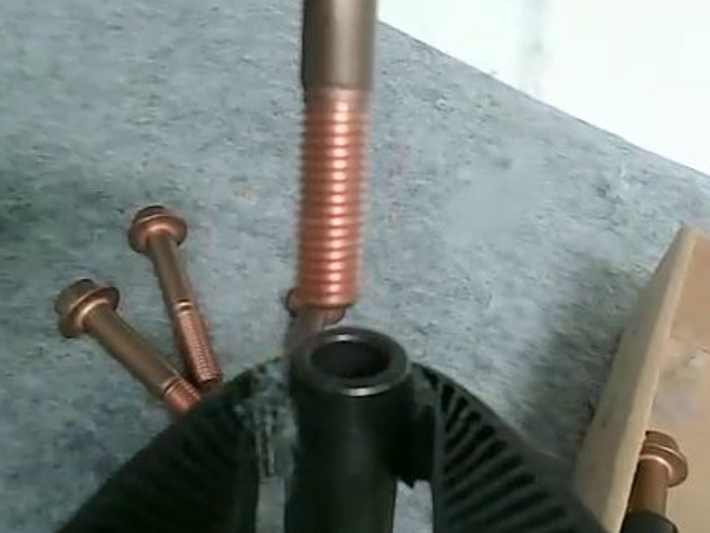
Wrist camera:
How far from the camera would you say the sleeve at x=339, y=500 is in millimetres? 117
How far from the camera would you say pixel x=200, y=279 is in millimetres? 281
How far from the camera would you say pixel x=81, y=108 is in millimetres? 350
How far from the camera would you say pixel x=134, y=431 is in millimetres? 227
